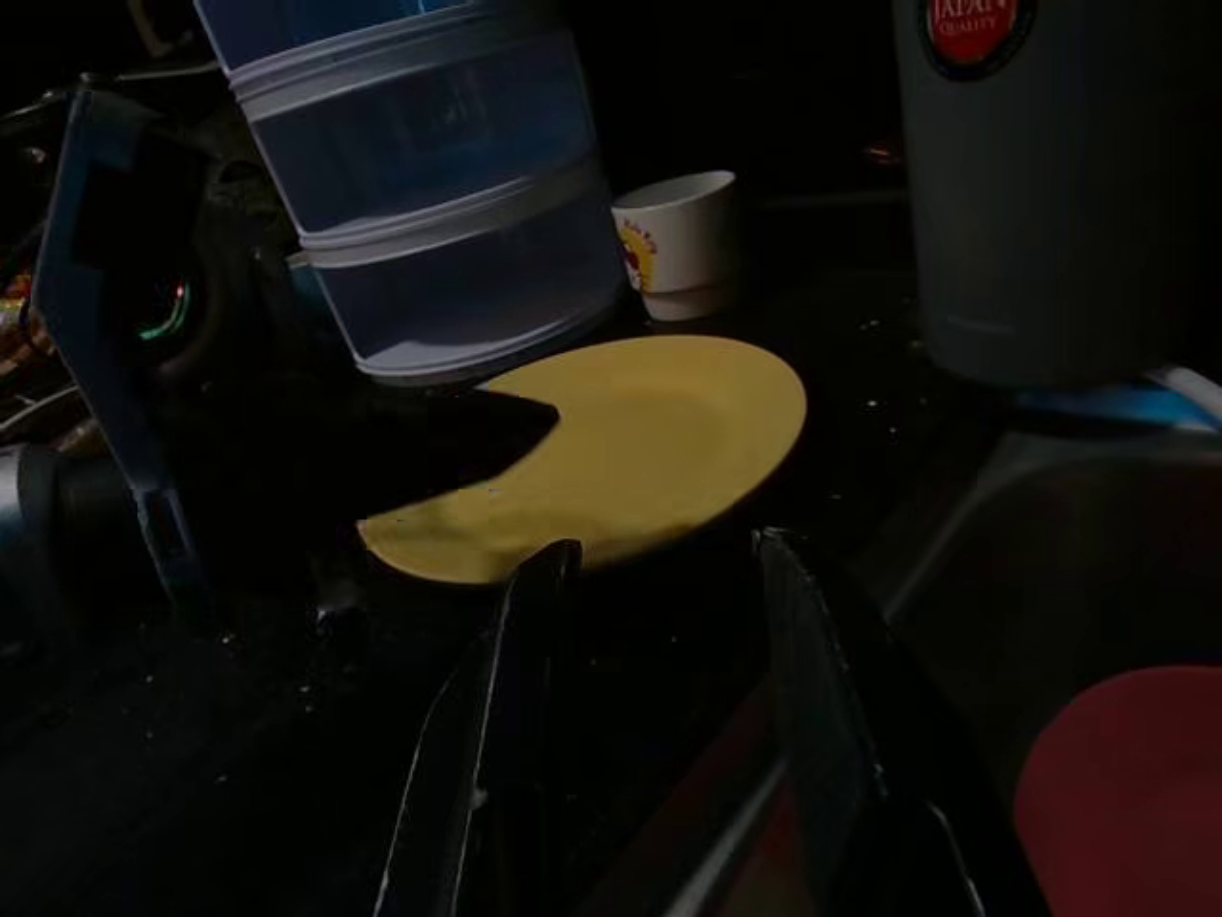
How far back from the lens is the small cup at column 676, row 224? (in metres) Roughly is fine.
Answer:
0.48 metres
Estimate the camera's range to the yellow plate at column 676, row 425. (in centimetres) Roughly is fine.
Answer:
37 centimetres
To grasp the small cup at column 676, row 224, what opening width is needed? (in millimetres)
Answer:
73 millimetres
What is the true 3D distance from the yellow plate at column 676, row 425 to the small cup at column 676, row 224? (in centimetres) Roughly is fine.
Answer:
17 centimetres
